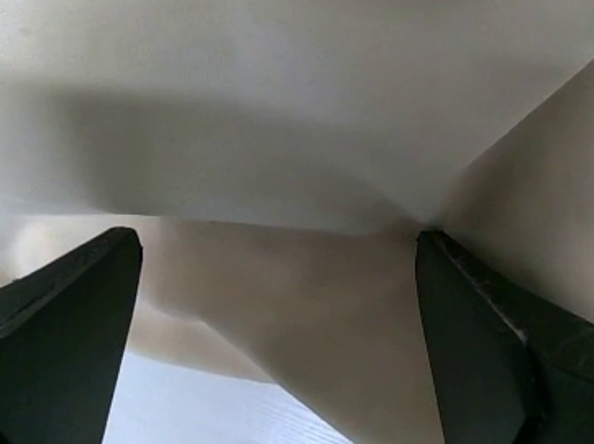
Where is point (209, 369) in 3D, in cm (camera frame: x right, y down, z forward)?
(-2.5, 4.3, 19.1)

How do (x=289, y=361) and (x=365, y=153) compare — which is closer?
(x=365, y=153)

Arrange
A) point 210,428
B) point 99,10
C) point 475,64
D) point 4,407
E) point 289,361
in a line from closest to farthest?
point 4,407 < point 475,64 < point 99,10 < point 289,361 < point 210,428

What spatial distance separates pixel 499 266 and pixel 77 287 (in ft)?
0.287

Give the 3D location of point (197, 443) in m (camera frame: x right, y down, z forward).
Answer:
(-0.038, 0.085, 0.255)

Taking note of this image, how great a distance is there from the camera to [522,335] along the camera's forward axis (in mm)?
86

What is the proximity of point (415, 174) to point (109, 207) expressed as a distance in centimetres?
8.4

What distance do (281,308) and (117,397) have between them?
4.76 inches

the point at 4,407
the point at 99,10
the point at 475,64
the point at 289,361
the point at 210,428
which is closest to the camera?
the point at 4,407

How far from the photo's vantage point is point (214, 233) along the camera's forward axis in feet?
0.549

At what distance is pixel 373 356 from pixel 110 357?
0.066 metres

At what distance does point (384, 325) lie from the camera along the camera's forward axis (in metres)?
0.162

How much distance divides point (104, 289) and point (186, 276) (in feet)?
0.143

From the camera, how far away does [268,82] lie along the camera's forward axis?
0.135 m

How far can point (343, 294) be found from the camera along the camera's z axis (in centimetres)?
16.2

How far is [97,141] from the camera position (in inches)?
6.33

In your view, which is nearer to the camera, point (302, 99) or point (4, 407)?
point (4, 407)

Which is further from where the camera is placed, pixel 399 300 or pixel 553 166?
pixel 399 300

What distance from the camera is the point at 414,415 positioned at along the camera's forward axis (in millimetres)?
169

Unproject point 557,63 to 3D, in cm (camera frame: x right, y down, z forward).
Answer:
(4.7, -2.9, 11.4)

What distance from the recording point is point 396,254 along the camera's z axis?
0.153 metres

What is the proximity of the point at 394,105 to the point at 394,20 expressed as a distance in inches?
0.69

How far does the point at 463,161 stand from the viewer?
13.3 centimetres
